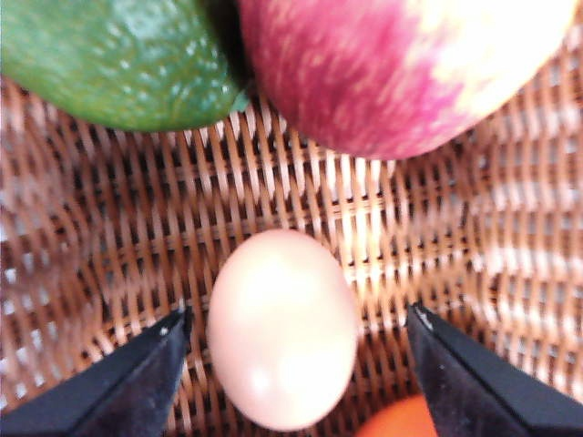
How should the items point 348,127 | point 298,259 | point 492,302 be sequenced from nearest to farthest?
point 348,127 → point 298,259 → point 492,302

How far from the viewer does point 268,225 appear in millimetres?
142

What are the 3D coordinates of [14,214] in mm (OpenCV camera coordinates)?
(-81, -1, 116)

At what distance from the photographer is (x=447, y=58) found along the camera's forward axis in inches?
2.85

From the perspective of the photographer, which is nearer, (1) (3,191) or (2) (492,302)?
(1) (3,191)

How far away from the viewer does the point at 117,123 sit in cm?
10.0

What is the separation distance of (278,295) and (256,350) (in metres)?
0.02

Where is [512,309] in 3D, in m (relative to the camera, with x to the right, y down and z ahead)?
(0.070, 0.031, 0.139)

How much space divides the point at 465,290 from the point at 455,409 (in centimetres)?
6.5

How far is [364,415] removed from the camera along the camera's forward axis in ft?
0.50

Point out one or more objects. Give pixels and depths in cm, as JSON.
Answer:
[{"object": "apple", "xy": [393, 63], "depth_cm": 7.2}, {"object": "egg", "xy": [281, 328], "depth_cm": 10.7}, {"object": "green fruit", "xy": [109, 59], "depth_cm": 8.8}]

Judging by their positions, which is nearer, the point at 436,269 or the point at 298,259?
the point at 298,259

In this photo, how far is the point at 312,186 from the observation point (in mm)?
142

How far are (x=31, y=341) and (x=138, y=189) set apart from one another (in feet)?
0.17

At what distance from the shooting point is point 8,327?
112mm

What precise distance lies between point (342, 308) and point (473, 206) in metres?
0.06

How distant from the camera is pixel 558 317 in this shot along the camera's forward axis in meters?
0.13

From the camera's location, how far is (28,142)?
122 mm
